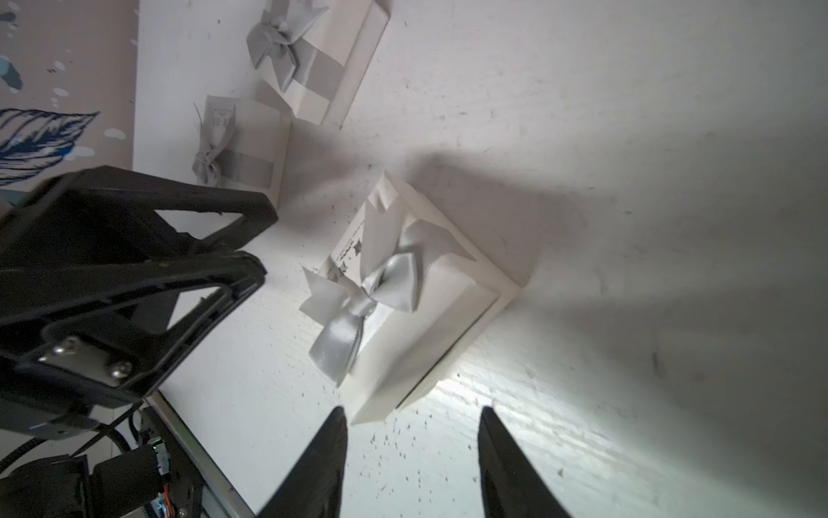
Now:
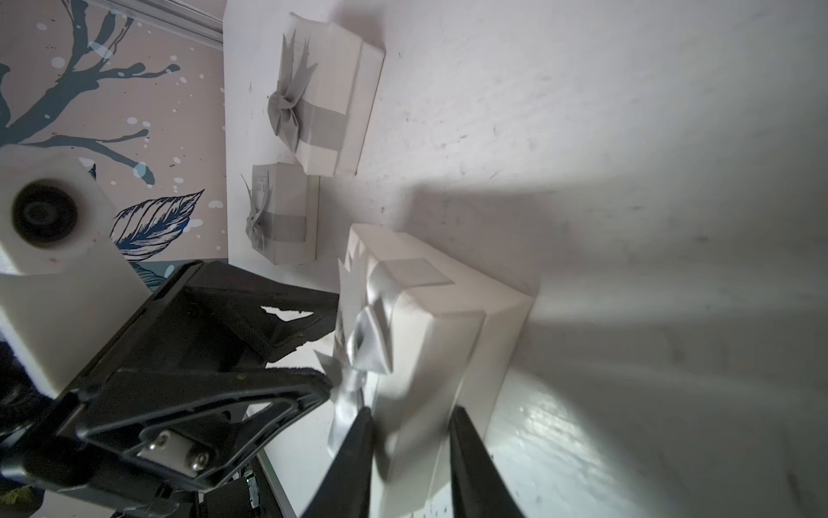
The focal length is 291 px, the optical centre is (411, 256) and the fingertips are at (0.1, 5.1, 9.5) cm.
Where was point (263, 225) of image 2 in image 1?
[222, 164]
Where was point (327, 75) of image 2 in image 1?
[335, 22]
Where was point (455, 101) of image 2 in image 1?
[458, 80]
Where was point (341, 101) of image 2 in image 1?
[343, 52]
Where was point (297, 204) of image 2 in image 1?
[265, 147]
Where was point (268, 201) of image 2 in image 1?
[233, 138]
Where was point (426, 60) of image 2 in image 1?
[434, 37]
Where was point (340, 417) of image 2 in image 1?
[336, 333]
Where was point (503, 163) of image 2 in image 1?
[496, 142]
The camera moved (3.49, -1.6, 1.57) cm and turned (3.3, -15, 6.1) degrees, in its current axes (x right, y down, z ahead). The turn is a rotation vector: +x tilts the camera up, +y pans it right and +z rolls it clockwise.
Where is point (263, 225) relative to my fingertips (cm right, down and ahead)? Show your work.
Same point in image 1: (222, 164)
Lens distortion: small
Corrected for the turn = (222, 164) rotated by (-3.3, 15, -6.1) degrees = (312, 206)
Parallax in x = 312 - 263 = 49 px
Pixels from centre = 312 - 411 = -99 px
Depth = (focal length * move right - pixels from centre * move ahead) / parallax = (291 * 3.49 - (-99) * 1.57) / 49 = (1015.59 - (-155.43)) / 49 = 1171.02 / 49 = 23.9 cm
Right of the camera ~ -12.2 cm
Down from the camera ~ -2.3 cm
From the fingertips = (right, down, depth) - fingertips = (-12.2, -2.3, 23.9) - (0.1, 5.1, 9.5) = (-12.3, -7.4, 14.4) cm
If I closed now, would that point be between the fingertips? no
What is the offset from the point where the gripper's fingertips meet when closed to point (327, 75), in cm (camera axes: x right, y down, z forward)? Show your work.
Same point in image 1: (335, 22)
Lens distortion: small
Corrected for the turn = (335, 22) rotated by (-3.3, 15, -6.1) degrees = (393, 62)
Parallax in x = 393 - 327 = 66 px
Pixels from centre = 393 - 411 = -18 px
Depth = (focal length * move right - pixels from centre * move ahead) / parallax = (291 * 3.49 - (-18) * 1.57) / 66 = (1015.59 - (-28.26)) / 66 = 1043.85 / 66 = 15.8 cm
Right of the camera ~ -4.6 cm
Down from the camera ~ -9.1 cm
From the fingertips = (right, down, depth) - fingertips = (-4.6, -9.1, 15.8) - (0.1, 5.1, 9.5) = (-4.7, -14.2, 6.3) cm
If I closed now, would that point be between the fingertips? no
